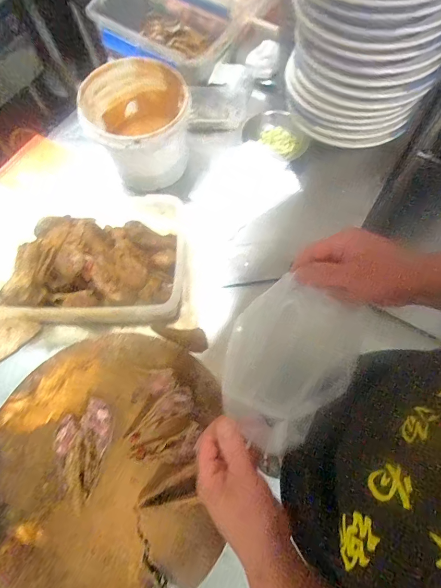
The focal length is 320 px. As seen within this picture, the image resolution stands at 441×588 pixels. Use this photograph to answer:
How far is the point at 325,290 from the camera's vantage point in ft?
1.170

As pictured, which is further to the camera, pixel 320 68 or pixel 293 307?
pixel 320 68

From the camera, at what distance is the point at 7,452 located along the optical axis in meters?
0.502

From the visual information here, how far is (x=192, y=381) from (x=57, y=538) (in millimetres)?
286

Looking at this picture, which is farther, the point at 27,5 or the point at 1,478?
the point at 27,5

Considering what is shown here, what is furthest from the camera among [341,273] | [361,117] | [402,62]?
[361,117]

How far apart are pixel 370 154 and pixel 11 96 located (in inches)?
60.34

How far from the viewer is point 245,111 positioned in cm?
87.3

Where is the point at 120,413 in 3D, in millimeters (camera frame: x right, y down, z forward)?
(-163, 193, 526)

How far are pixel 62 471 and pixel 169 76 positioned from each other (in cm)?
78.0

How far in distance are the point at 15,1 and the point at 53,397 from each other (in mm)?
1497

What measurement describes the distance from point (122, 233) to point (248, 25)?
0.701 m

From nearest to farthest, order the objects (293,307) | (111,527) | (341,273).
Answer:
1. (341,273)
2. (293,307)
3. (111,527)

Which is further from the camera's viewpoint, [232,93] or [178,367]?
[232,93]

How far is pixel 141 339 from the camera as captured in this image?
1.875 ft

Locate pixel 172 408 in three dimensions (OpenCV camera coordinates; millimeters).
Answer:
(-76, 182, 514)

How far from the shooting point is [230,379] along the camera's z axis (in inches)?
15.36

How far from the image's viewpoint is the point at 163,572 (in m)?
0.448

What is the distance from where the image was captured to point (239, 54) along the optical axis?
3.195 feet

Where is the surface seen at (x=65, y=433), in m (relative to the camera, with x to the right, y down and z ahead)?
(-0.241, 0.217, 0.507)

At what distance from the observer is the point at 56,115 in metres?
1.568

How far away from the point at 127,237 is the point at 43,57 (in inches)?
50.29

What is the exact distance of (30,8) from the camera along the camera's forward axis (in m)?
1.235
